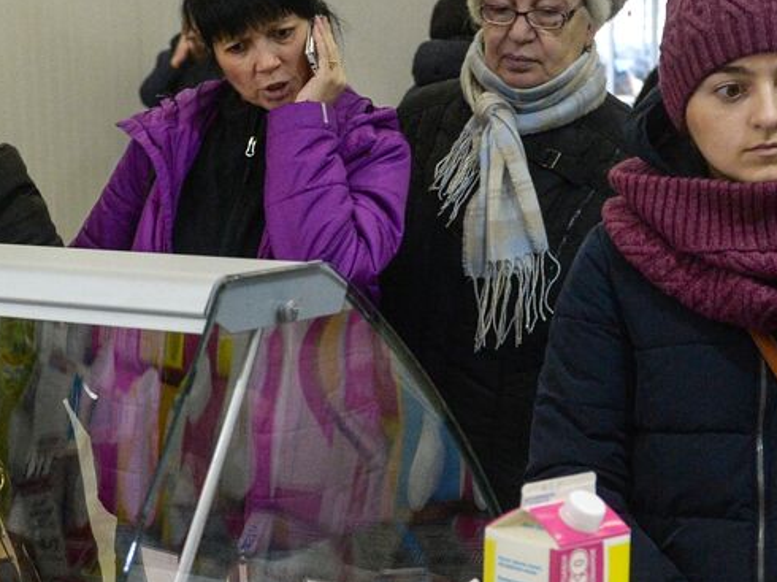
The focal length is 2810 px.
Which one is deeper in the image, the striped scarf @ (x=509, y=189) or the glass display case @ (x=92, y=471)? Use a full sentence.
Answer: Out of the glass display case @ (x=92, y=471) and the striped scarf @ (x=509, y=189), the one further from the camera is the striped scarf.
